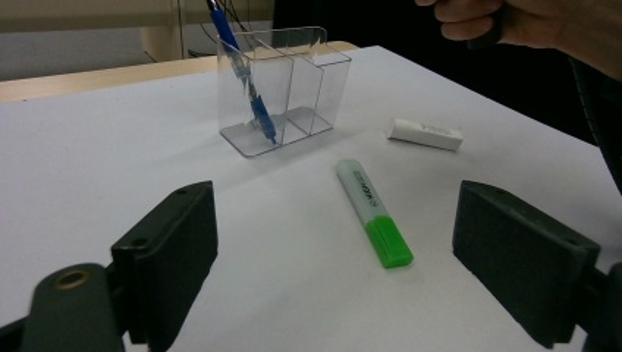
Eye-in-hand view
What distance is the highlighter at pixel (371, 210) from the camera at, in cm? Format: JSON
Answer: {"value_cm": 27.4}
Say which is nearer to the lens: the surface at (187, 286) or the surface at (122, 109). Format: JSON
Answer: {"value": "surface at (187, 286)"}
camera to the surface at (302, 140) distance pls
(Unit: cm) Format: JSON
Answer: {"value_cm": 36.2}
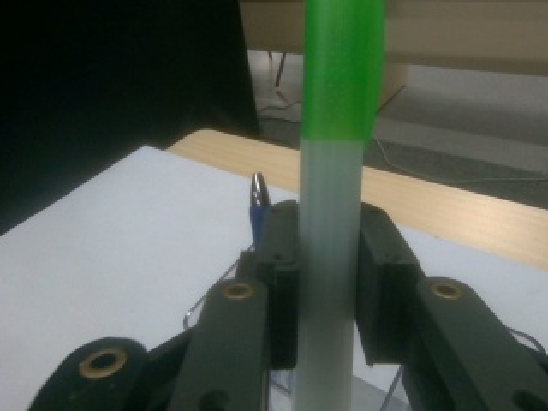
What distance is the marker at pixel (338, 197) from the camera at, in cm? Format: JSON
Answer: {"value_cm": 8.1}
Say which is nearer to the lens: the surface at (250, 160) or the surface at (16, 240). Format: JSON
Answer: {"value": "surface at (16, 240)"}
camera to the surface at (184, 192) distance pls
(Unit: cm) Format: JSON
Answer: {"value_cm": 41.9}
